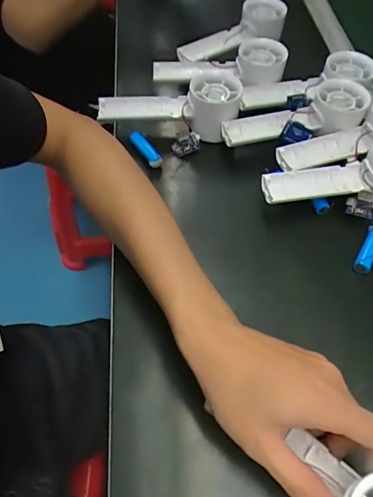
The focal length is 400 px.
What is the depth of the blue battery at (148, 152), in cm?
43.9
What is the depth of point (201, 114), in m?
0.435
